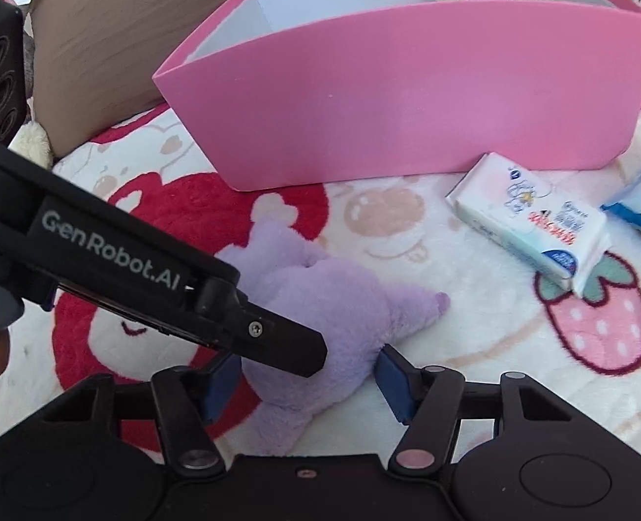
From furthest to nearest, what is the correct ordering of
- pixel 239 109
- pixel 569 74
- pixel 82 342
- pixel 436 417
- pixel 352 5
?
pixel 352 5
pixel 82 342
pixel 239 109
pixel 569 74
pixel 436 417

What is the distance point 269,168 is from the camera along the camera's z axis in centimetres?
23.9

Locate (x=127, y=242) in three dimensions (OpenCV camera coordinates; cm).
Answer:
(-3.9, -0.4, 6.7)

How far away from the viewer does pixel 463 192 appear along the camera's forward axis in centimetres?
18.6

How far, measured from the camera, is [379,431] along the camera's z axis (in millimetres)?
143

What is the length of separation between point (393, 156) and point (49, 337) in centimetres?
29.7

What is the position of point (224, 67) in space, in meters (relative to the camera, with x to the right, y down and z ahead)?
(-0.050, -0.104, 0.173)

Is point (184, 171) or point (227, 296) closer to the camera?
point (227, 296)

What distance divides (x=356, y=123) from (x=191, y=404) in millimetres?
171

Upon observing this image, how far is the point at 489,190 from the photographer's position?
0.179 metres

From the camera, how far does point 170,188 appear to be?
29.8cm

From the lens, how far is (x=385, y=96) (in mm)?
178

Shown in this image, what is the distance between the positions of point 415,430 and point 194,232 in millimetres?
223

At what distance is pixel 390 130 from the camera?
0.646ft

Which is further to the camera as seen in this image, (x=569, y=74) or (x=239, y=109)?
(x=239, y=109)

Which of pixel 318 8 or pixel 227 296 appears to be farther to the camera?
pixel 318 8

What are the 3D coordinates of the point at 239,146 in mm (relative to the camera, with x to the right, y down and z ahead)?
(-52, -74, 225)

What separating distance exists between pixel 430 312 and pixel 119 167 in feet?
1.232

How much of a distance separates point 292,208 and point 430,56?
0.130m

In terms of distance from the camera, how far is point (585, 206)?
0.149 metres

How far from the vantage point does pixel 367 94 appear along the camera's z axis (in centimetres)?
17.8

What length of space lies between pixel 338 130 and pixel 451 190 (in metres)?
0.076

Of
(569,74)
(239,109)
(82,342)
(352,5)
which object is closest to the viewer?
(569,74)
